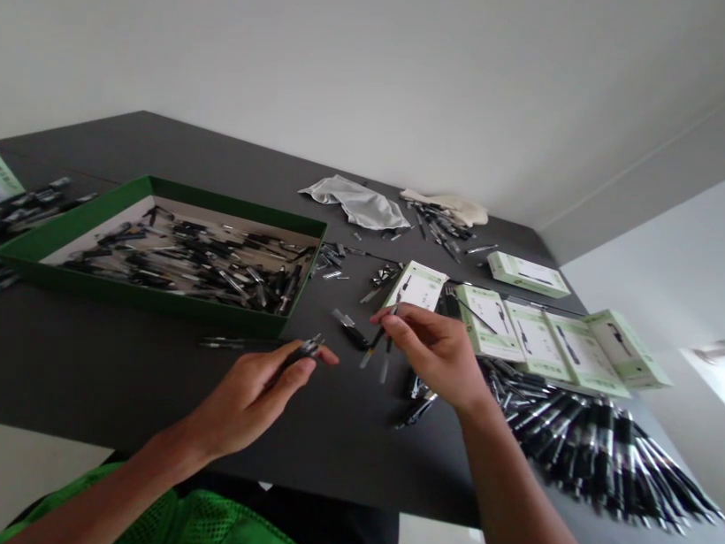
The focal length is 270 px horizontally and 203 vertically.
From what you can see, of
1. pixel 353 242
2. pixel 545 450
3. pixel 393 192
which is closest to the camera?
pixel 545 450

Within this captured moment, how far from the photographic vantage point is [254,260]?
41.9 cm

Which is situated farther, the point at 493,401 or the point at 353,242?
the point at 353,242

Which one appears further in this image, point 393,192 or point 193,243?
point 393,192

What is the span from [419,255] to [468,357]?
1.132 feet

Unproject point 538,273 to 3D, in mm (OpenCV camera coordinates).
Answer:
(365, 2, 607)

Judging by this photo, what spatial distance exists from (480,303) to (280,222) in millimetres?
379

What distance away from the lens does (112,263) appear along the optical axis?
1.109 ft

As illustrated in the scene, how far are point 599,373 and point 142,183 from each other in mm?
784

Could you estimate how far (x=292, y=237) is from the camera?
1.578ft

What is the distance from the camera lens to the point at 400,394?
346mm

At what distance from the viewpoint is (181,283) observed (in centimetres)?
34.4

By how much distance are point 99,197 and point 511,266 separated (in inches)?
27.93

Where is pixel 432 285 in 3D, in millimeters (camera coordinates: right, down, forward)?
(118, 29, 485)

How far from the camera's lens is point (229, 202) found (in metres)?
0.400

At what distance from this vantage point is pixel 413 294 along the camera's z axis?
0.453 meters

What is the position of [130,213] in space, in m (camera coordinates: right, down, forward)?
(-0.354, -0.117, 0.382)

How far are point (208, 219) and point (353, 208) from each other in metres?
0.303

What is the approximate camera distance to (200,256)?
38.6cm

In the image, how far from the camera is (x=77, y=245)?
1.046ft

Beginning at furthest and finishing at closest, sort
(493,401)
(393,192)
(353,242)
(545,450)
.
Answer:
1. (393,192)
2. (353,242)
3. (545,450)
4. (493,401)

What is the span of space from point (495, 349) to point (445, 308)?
0.107 meters

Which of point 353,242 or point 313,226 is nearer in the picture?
point 313,226
